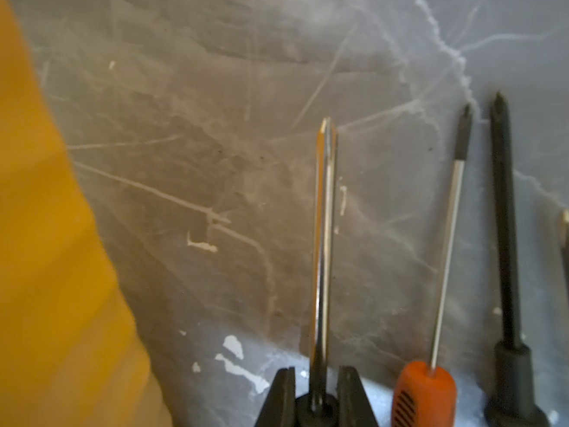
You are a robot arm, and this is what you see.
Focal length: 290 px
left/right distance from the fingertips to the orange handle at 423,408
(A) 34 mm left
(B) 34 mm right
B
